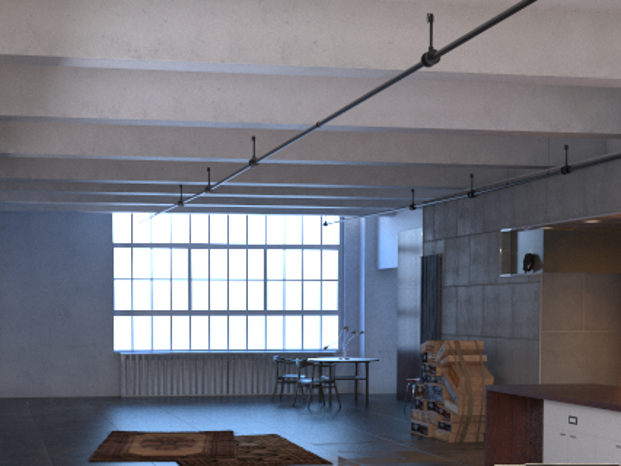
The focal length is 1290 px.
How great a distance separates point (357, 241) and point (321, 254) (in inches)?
30.9

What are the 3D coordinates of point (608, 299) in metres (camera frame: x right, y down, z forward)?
(3.62, 0.82, 15.87)

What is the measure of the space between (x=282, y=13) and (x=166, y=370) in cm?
1616

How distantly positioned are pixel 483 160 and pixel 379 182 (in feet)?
9.41

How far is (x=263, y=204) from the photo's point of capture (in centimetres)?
2218

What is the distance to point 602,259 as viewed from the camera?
1610 centimetres

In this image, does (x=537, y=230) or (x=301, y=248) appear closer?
(x=537, y=230)

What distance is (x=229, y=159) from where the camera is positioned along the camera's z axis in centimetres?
1542

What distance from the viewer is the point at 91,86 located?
12.1 m

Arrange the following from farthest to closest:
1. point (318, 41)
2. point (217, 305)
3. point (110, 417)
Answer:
1. point (217, 305)
2. point (110, 417)
3. point (318, 41)

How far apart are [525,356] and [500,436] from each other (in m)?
3.56

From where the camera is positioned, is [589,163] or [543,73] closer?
[543,73]

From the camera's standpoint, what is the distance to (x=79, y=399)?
2391 centimetres

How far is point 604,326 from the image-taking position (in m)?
15.8

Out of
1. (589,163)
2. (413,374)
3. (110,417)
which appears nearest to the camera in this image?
(589,163)

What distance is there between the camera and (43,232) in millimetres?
24754

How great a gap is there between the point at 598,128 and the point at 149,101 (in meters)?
4.52

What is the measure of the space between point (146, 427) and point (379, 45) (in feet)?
32.6

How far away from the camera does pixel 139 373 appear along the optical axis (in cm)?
2485

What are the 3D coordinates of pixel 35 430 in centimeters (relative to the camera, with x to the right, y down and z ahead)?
(-386, 276, 1780)

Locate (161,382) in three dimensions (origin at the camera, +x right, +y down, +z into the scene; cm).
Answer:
(-291, 290, 2490)

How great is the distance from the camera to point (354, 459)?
47.4 feet

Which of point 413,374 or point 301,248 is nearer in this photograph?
point 413,374
